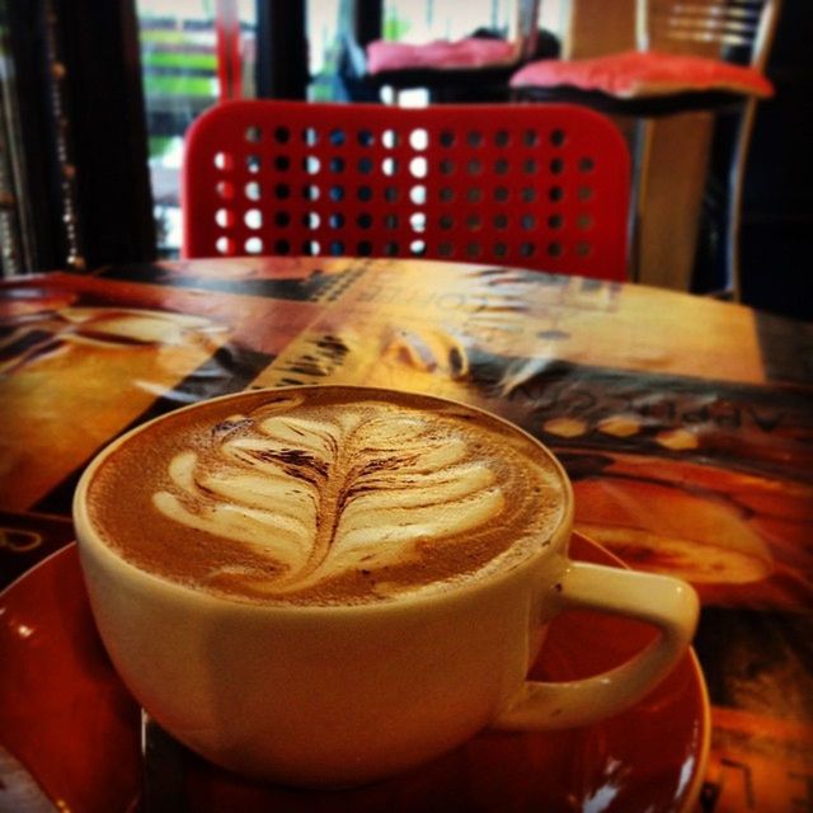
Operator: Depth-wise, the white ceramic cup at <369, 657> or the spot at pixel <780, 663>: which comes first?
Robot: The white ceramic cup at <369, 657> is nearer.
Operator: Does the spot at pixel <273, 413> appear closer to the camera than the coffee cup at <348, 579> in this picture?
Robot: No.
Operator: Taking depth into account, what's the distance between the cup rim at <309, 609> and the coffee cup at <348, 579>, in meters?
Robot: roughly 0.022 meters
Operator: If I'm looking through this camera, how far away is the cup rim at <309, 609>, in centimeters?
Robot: Depth: 30.5 centimeters.
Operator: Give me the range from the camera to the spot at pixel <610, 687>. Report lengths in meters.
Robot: 0.338 meters or so.
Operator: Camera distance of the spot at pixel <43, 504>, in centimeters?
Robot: Somewhere near 44.9 centimeters.
